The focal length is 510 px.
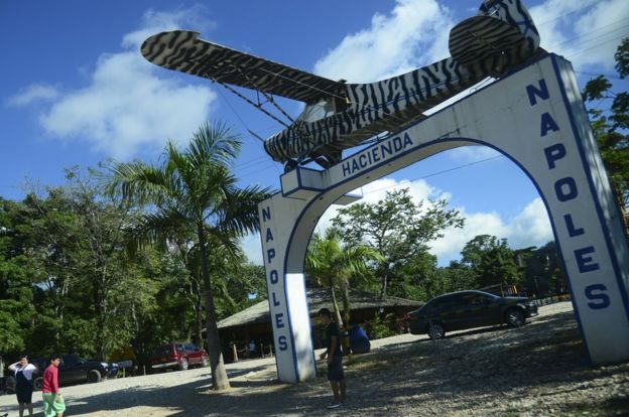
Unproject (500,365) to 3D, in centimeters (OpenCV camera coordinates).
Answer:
(341, 288, 934)

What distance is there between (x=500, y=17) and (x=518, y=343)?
6903 mm

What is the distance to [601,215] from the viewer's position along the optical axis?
7500 millimetres

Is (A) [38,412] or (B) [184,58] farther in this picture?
(A) [38,412]

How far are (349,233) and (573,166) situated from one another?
27009 mm

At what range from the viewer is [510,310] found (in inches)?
617

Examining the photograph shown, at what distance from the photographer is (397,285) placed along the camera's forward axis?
45812mm

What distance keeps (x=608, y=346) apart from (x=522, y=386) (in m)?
1.36

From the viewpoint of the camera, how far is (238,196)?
13820mm

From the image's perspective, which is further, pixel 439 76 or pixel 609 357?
pixel 439 76

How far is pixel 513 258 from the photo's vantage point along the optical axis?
5538 cm

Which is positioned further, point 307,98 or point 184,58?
point 307,98

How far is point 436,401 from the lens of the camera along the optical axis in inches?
296

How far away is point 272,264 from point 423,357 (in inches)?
173

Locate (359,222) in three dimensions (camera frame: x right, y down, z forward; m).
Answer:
(3.07, 0.93, 34.78)

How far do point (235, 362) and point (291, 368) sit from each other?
15.5 metres

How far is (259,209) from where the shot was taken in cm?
1367

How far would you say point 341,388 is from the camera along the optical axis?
28.0 ft

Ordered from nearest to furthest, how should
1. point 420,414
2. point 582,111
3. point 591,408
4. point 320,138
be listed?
point 591,408
point 420,414
point 582,111
point 320,138

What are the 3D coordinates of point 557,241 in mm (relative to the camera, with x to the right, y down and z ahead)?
(3820, 514, 7984)

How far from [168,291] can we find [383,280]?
15032 millimetres

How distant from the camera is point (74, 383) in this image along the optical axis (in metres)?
23.9

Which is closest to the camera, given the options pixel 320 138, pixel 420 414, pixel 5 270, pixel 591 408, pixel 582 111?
pixel 591 408
